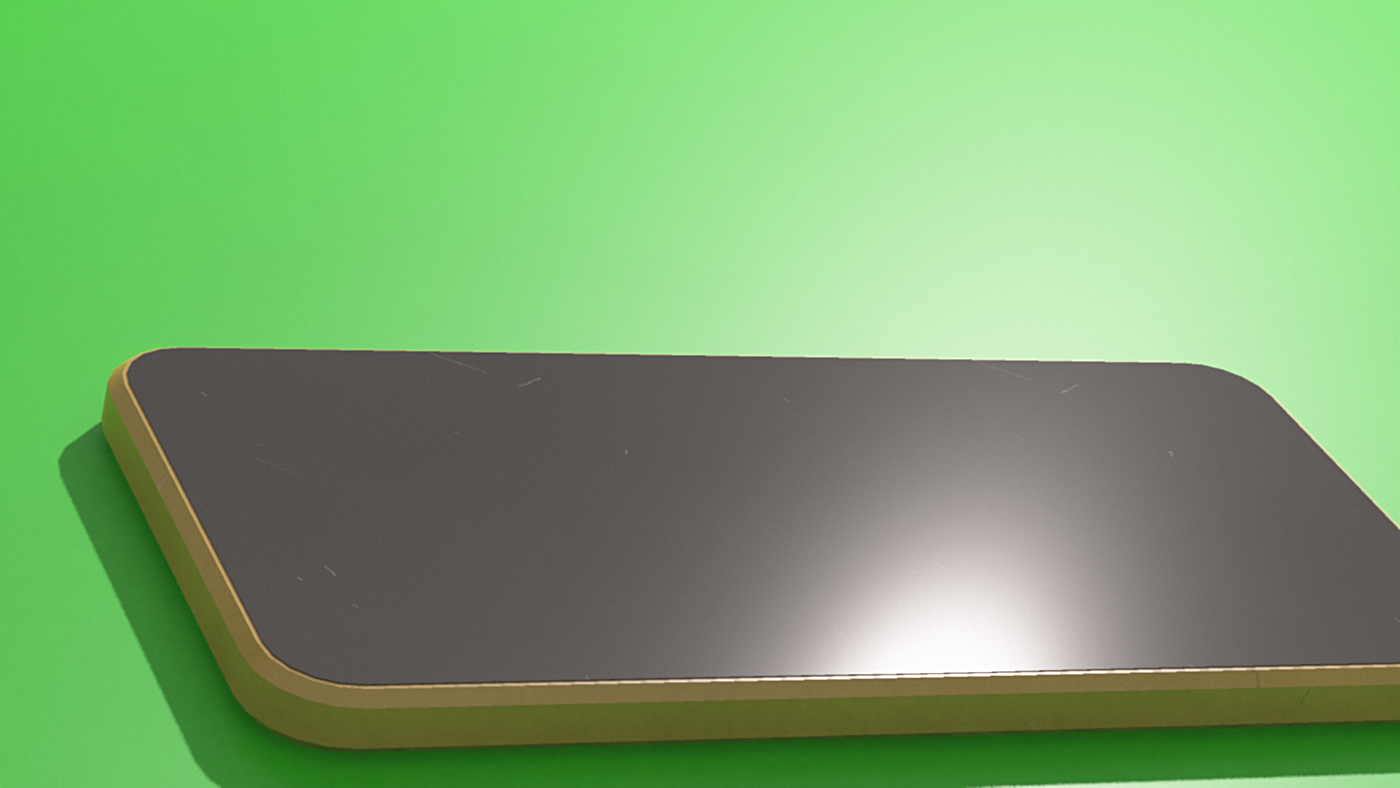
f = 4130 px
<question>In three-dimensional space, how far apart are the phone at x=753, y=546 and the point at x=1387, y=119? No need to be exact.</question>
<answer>about 23 cm</answer>
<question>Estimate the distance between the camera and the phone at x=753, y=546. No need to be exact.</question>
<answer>about 47 cm</answer>
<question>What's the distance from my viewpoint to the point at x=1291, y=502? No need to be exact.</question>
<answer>about 52 cm</answer>
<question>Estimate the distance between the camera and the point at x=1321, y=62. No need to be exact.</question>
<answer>about 68 cm</answer>
